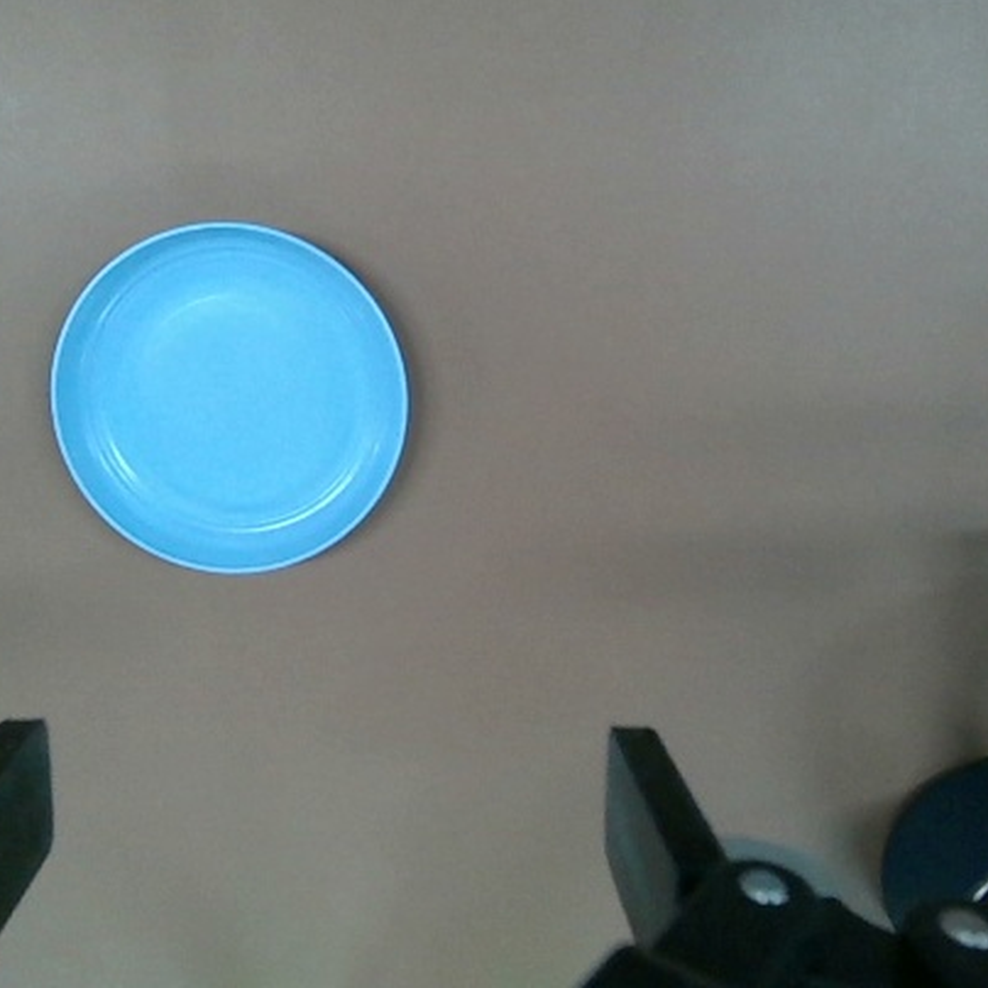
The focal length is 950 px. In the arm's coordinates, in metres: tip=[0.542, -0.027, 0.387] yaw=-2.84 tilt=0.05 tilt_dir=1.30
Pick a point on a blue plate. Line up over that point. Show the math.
Blue plate: at (228, 370)
Spot straight below the gripper: (393, 403)
Offset right in the image ≈ -0.095 m
Offset up in the image ≈ 0.019 m
Image right, in the arm's axes = (cos(yaw), sin(yaw)) = (cos(-2.84), sin(-2.84)) = (-0.955, -0.297)
Image up, in the arm's axes = (-sin(yaw), cos(yaw)) = (0.297, -0.955)
Move = offset right × image right + offset up × image up = -0.095 × (-0.955, -0.297) + 0.019 × (0.297, -0.955) = (0.096, 0.010) m
Goal = tip + move = (0.542, -0.027) + (0.096, 0.010) = (0.638, -0.017) m
Length of the move = √(0.096² + 0.010²) = 0.097 m
Lined up already (within 0.02 m)? 0.097 ≥ 0.02, so no
